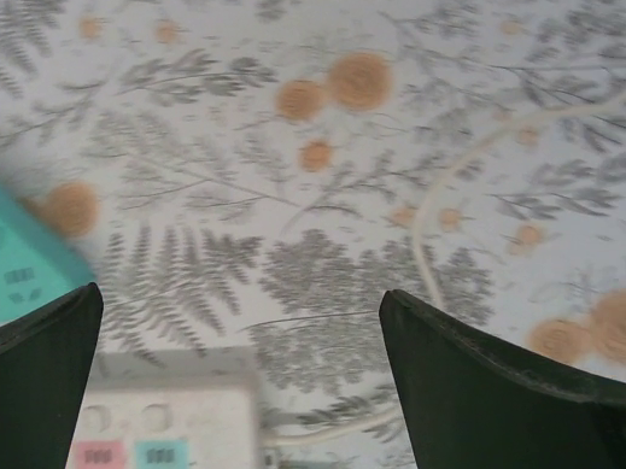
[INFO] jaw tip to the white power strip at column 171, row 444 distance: 0.186 m
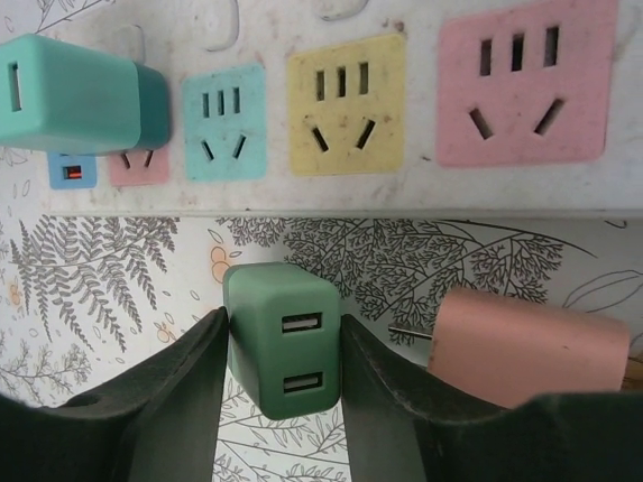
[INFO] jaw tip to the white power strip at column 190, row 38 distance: 0.098 m
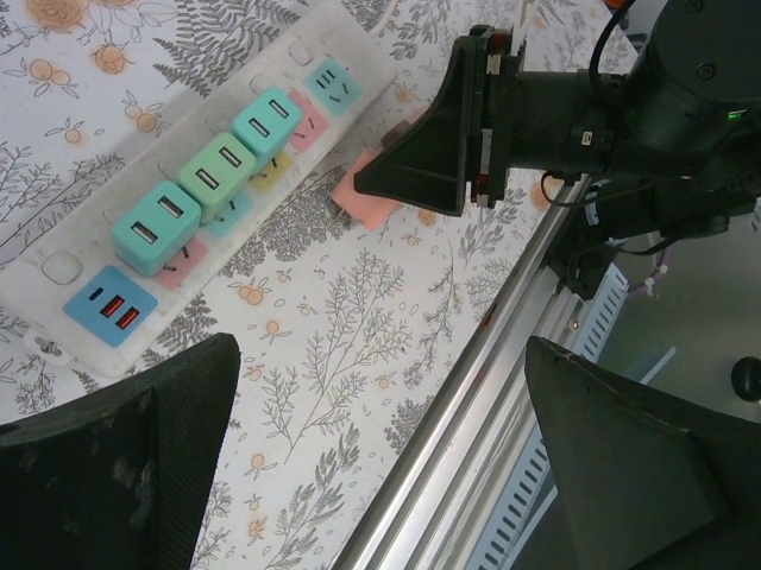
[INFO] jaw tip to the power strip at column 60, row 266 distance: 0.195 m
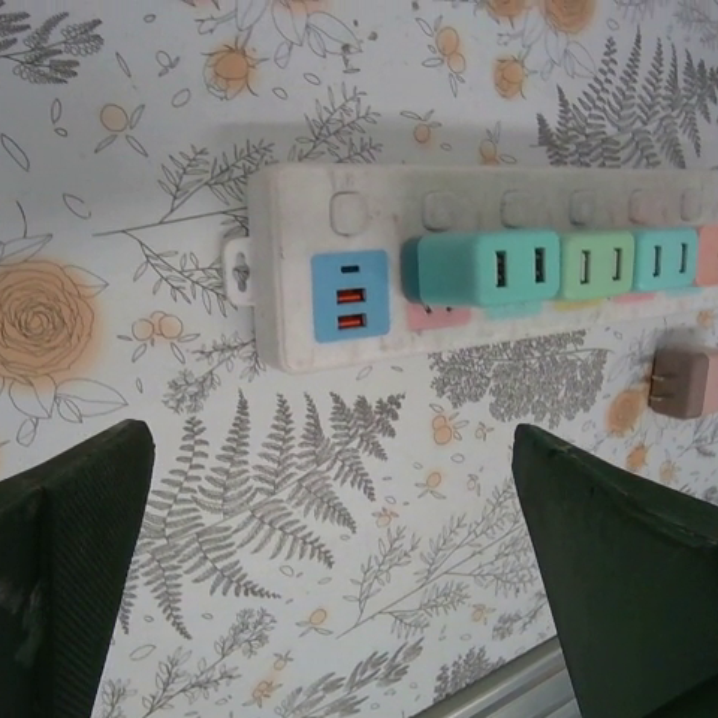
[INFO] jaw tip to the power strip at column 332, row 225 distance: 0.098 m
